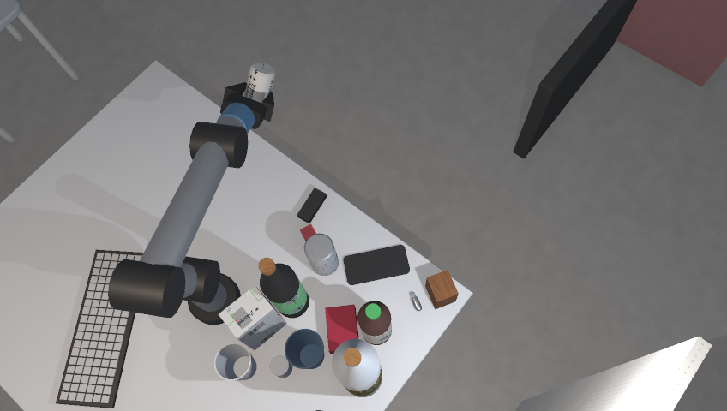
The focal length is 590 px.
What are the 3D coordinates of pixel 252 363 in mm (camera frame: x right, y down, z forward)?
(-235, 334, 1244)

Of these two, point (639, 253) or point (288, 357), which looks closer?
point (288, 357)

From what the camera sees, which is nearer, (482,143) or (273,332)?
(273,332)

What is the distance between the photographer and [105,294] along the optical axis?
1386 mm

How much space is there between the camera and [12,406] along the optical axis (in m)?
2.097

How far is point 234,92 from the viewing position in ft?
4.611

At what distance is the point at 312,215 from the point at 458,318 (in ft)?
3.025

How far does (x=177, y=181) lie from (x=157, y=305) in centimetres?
58.7

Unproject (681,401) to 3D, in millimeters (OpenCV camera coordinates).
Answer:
(1069, 659, 1980)

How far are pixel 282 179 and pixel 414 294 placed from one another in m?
0.446

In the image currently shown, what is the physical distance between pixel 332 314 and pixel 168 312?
1.342 ft

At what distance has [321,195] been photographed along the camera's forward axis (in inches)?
56.97

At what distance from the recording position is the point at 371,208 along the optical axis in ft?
7.571

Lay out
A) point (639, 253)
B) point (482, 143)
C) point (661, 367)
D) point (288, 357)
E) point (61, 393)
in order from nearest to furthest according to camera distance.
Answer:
point (661, 367)
point (288, 357)
point (61, 393)
point (639, 253)
point (482, 143)

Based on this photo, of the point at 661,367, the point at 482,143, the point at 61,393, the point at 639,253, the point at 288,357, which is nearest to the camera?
the point at 661,367

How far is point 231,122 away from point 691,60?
77.56 inches

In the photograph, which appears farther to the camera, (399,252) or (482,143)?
(482,143)

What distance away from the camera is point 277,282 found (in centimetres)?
115.1

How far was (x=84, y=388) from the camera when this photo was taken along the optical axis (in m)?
1.306

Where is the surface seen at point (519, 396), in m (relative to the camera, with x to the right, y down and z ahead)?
(0.533, 0.653, 2.015)

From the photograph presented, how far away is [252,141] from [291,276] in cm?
49.5

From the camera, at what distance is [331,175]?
2372 mm

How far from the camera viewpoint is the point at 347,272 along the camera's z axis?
1382mm
